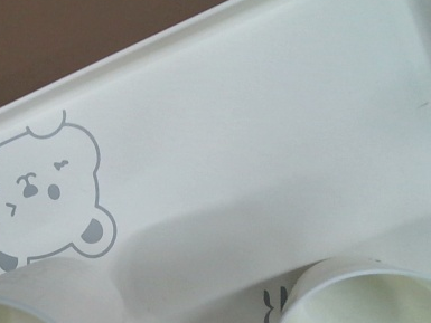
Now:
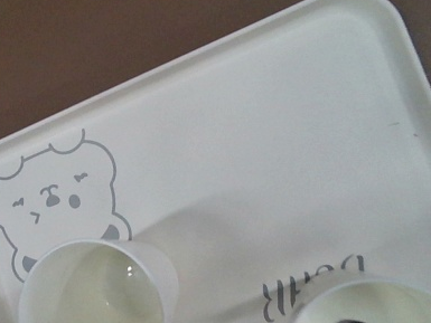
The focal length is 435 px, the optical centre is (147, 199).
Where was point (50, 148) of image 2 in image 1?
[28, 131]
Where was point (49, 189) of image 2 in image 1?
[27, 178]
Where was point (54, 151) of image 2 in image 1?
[32, 135]
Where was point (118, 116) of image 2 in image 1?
[102, 96]
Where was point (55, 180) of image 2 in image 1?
[33, 168]
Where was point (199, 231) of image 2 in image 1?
[193, 229]
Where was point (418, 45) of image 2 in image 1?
out of view
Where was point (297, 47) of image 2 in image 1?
[310, 15]
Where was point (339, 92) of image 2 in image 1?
[359, 68]
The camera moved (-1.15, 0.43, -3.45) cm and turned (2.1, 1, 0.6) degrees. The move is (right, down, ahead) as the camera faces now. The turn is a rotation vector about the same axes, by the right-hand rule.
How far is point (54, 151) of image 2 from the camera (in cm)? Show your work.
In image 1: (32, 135)
Lens distortion: small
Corrected for the turn = (32, 135) rotated by (-2.1, -1, -0.6) degrees = (24, 152)
Parallax in x = 24 − 54 = -30 px
Pixels from centre = 24 − 147 = -123 px
Depth = (focal length × move right − pixels from centre × move ahead) ÷ parallax = (435 × (-1.15) − (-123) × (-3.45)) ÷ (-30) = (-500.25 − 424.35) ÷ (-30) = -924.6 ÷ (-30) = 30.8 cm
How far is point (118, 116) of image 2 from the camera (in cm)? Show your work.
In image 1: (102, 96)
Lens distortion: small
Corrected for the turn = (102, 96) rotated by (-2.1, -1, -0.6) degrees = (94, 113)
Parallax in x = 94 − 118 = -24 px
Pixels from centre = 94 − 147 = -53 px
Depth = (focal length × move right − pixels from centre × move ahead) ÷ parallax = (435 × (-1.15) − (-53) × (-3.45)) ÷ (-24) = (-500.25 − 182.85) ÷ (-24) = -683.1 ÷ (-24) = 28.5 cm
